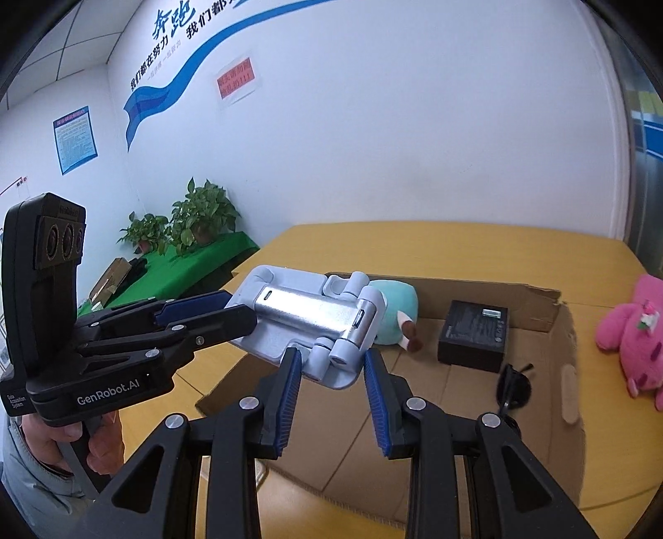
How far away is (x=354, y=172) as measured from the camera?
81.6 centimetres

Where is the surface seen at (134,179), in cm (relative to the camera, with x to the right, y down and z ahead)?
(-171.1, -94.6, 157.5)

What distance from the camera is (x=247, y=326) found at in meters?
0.141

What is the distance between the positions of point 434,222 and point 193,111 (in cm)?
126.4

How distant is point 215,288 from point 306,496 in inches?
46.19

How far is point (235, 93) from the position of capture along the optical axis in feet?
2.590

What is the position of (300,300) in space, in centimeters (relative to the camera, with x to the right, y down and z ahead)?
(-1.7, 0.6, 13.8)

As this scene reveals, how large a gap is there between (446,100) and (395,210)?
42.0cm

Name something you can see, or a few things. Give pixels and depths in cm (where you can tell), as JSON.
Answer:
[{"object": "sunglasses", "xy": [514, 387], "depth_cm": 25.0}, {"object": "open cardboard box", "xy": [555, 372]}]

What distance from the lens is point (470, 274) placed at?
0.500 metres

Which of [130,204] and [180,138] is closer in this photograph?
[180,138]

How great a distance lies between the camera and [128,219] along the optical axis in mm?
1637

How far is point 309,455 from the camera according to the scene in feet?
0.884

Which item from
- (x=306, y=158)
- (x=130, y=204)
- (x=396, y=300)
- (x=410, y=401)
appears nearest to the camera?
(x=410, y=401)

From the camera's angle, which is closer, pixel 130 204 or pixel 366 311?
pixel 366 311

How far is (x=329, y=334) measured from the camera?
12.4 cm

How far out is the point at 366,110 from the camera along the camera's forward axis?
0.658 metres

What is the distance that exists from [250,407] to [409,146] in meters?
0.811
